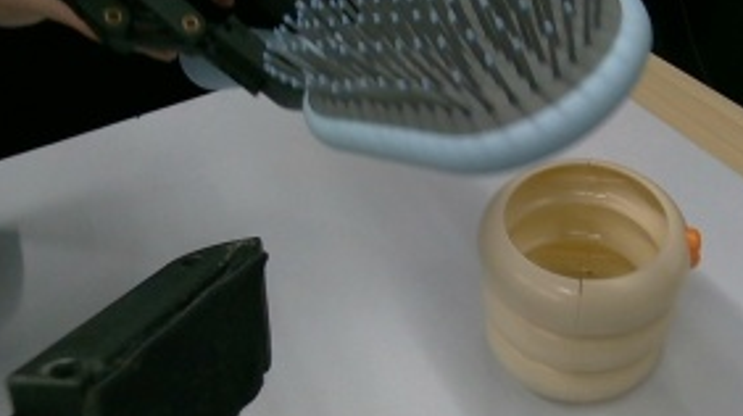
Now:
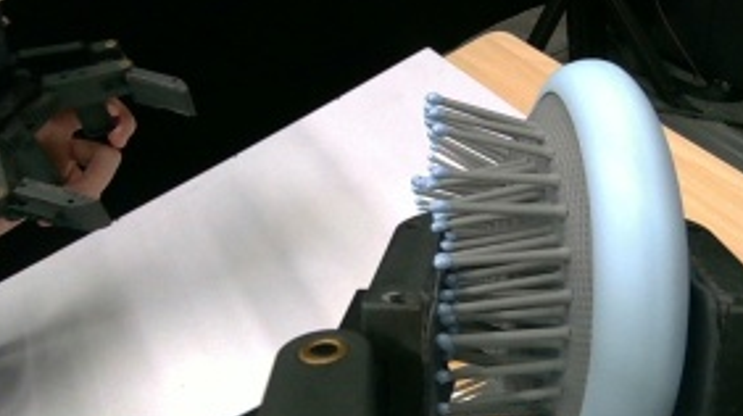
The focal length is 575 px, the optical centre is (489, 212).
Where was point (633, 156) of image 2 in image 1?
moved
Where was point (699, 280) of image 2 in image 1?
on the gripper
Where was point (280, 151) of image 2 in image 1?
hidden
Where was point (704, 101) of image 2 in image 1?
hidden
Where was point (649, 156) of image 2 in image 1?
moved
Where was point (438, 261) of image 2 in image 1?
moved
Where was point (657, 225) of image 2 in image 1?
moved
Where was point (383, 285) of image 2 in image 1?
on the gripper
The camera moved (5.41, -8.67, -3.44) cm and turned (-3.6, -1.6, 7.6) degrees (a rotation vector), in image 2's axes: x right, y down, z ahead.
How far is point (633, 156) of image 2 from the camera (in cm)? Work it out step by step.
In image 1: it moved, so can't triangulate
Depth ≈ 7.8 cm
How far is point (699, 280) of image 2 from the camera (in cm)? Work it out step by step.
In image 1: it moves with the camera, so can't triangulate
Depth ≈ 8.0 cm
